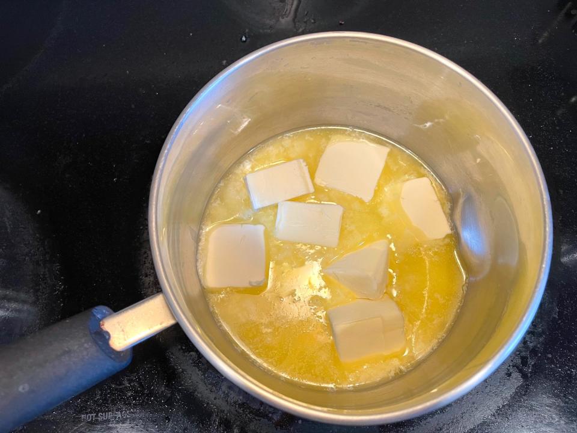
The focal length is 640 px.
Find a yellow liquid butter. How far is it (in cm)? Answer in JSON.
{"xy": [311, 293], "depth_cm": 32.9}
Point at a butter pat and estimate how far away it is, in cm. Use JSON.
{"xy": [351, 167], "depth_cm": 34.6}
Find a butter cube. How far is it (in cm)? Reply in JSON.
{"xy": [367, 329], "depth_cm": 31.4}
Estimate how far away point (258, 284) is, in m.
0.326
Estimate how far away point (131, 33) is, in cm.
36.8
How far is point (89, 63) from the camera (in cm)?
36.3
